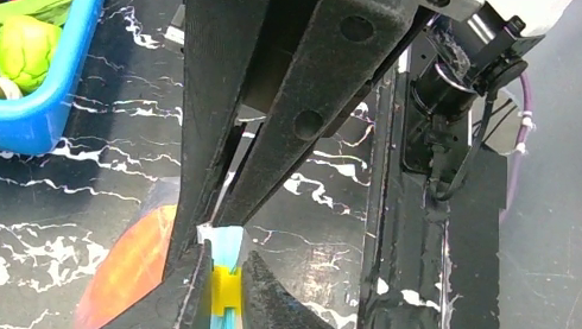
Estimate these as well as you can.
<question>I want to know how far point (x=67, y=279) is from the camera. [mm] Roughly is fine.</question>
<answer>420mm, roughly.</answer>
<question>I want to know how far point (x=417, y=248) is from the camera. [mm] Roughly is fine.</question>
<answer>509mm, roughly.</answer>
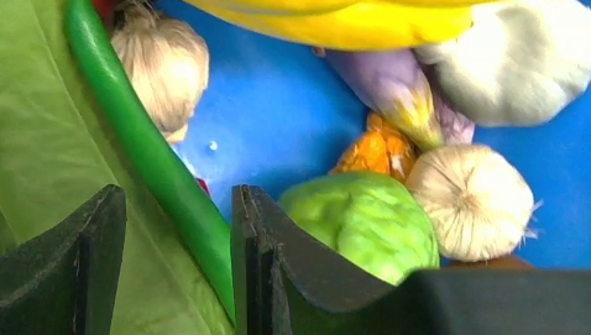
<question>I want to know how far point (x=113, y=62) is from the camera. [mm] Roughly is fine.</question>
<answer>141mm, roughly.</answer>
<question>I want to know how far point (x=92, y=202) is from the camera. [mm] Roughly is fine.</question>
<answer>119mm, roughly.</answer>
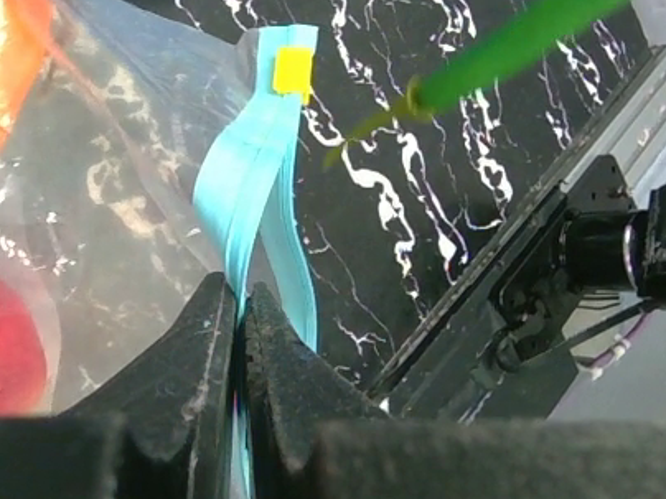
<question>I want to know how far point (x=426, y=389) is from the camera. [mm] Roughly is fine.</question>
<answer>497mm, roughly.</answer>
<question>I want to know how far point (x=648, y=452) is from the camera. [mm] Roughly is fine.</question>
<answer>36mm, roughly.</answer>
